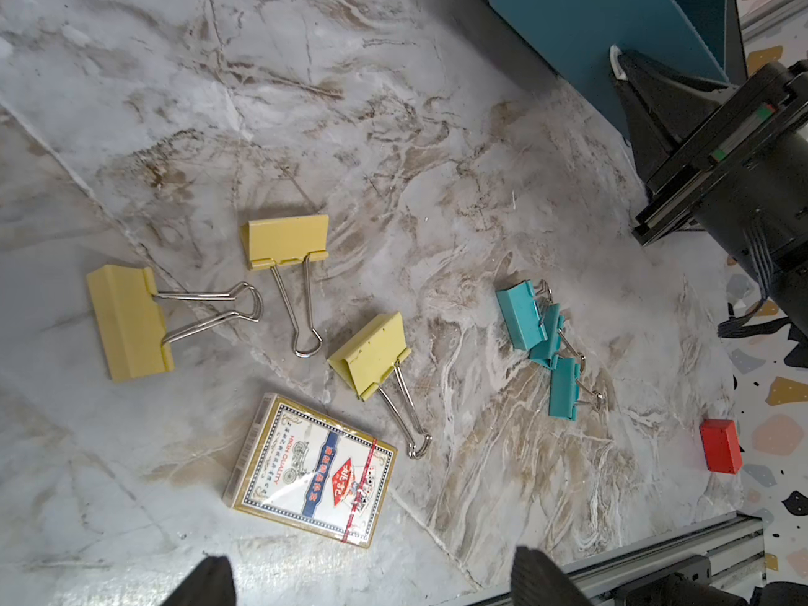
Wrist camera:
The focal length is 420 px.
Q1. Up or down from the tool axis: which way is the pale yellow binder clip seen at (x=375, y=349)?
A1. Down.

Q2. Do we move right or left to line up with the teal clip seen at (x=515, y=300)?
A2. Right.

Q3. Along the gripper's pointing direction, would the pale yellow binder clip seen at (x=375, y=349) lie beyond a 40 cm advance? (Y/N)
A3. N.

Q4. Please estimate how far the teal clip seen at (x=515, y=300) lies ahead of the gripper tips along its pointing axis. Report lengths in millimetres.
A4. ~252 mm.

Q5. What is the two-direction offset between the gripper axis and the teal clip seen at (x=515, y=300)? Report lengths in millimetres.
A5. Right by 116 mm, then down by 40 mm.

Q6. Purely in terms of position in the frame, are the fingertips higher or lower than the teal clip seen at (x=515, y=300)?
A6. Lower.

